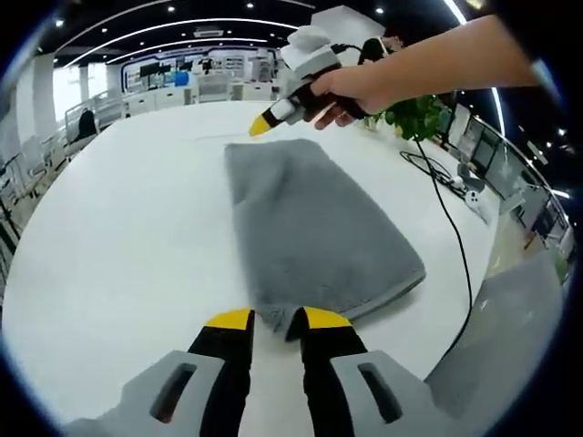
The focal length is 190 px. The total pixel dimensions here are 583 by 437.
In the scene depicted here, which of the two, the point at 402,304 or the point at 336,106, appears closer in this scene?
the point at 402,304

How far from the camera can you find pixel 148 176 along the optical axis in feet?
0.90

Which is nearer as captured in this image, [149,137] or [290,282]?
[290,282]

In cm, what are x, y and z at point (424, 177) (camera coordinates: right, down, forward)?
(43.2, -14.0, 47.8)

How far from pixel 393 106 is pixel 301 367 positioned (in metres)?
0.80

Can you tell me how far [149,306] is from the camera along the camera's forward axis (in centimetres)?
13.2

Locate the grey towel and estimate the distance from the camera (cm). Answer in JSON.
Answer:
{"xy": [314, 228], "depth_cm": 21.1}

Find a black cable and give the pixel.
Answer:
[455,228]

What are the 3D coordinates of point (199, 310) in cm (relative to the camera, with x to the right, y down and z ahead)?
(-7.4, 7.7, 14.3)

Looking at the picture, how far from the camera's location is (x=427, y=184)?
0.44 meters

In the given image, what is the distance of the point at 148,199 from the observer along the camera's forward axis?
0.23 meters

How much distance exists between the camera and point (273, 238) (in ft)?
0.65

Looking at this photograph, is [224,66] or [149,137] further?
[224,66]

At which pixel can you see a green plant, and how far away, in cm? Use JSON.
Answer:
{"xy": [417, 114], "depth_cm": 50.5}

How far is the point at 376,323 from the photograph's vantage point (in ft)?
0.51

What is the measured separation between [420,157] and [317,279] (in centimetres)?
79.4

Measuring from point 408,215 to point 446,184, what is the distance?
38.5 cm

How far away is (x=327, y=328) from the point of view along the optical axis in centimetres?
8.3

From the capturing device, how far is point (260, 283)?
0.529 ft

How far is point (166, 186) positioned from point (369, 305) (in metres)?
0.31
